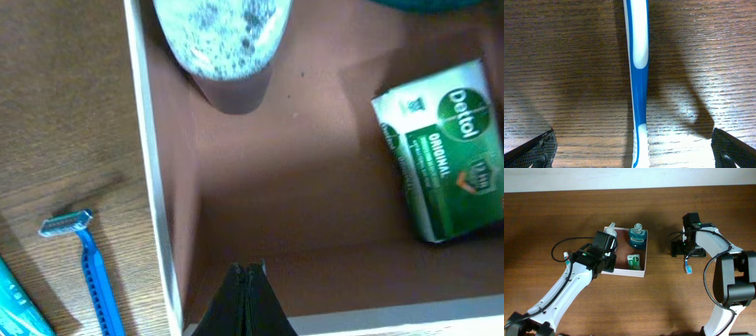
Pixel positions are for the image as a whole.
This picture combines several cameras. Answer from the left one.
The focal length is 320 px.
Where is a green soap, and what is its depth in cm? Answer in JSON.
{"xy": [448, 151], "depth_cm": 17.2}
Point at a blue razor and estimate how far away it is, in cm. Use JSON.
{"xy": [89, 276], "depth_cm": 19.9}
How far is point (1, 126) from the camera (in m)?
0.21
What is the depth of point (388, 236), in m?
0.20
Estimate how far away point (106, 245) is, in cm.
20.8
